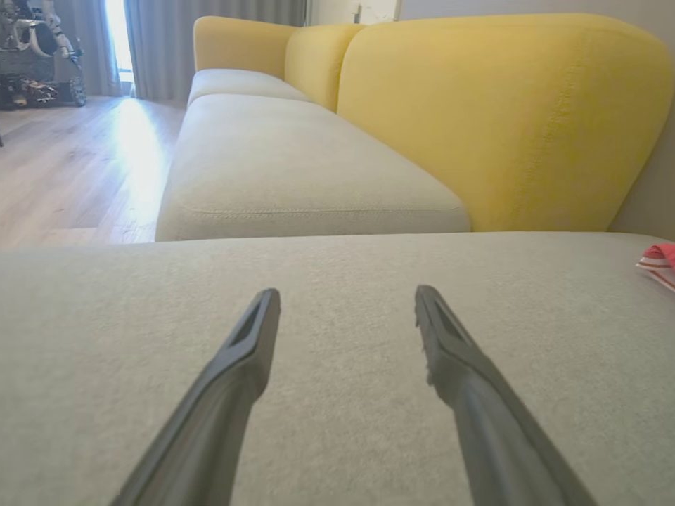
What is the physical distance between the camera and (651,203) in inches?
26.17

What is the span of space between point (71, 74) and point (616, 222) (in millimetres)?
3415

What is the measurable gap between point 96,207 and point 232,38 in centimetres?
179.9

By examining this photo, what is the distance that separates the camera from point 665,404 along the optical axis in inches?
8.44

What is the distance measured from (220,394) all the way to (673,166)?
89.1 centimetres

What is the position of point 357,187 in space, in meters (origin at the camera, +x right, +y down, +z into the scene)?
(0.036, -0.115, 0.615)

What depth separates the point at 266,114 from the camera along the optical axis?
3.457 feet

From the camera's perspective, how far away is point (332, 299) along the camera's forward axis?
0.913 feet

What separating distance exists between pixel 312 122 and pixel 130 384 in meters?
0.948

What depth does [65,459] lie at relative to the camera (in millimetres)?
155

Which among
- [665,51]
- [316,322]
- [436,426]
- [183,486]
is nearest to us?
[183,486]

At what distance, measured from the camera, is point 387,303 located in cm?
27.9

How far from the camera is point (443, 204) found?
2.160 ft

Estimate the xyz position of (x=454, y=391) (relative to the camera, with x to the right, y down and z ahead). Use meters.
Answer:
(0.027, 0.032, 0.077)

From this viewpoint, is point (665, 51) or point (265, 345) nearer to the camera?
point (265, 345)

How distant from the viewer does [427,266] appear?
0.342 meters

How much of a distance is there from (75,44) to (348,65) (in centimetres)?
255.8

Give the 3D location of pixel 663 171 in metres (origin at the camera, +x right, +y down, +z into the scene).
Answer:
(0.638, -0.160, 0.642)

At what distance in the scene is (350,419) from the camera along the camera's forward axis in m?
0.186

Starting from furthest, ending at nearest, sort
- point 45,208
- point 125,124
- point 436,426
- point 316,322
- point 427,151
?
point 125,124, point 45,208, point 427,151, point 316,322, point 436,426

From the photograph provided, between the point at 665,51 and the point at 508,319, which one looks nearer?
the point at 508,319

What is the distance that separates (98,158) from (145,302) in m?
1.765

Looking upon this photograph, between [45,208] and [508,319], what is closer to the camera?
[508,319]
